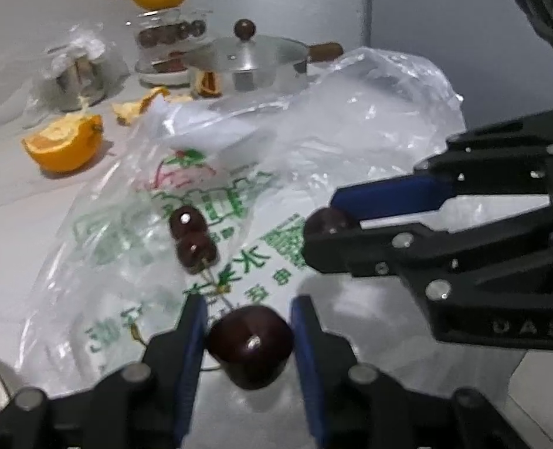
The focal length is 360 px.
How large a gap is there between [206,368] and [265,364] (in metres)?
0.096

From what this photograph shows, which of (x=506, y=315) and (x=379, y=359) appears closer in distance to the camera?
(x=506, y=315)

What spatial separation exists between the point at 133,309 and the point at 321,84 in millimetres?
207

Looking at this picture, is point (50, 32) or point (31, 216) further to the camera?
point (50, 32)

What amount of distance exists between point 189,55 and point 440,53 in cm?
41.2

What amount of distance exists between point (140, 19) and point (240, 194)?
0.362 metres

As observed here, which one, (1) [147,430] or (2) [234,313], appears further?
(2) [234,313]

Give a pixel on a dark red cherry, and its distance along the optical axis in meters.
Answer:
(249, 349), 0.105 meters

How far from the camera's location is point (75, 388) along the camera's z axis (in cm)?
16.9

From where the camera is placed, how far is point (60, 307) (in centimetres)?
19.4

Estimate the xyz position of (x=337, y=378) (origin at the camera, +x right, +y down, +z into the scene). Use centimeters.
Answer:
(1.5, 3.7, 8.0)

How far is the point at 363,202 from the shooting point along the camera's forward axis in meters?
0.165

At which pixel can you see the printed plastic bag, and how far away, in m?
[132,237], 0.249 m

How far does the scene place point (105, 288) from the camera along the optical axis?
225 mm

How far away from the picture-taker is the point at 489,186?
0.140m

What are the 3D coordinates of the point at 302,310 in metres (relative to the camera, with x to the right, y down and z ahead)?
(0.009, 0.028, 0.113)

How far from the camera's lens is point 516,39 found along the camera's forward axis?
0.389m

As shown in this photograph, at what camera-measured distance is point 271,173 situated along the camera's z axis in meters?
0.304

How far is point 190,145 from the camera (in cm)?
24.1
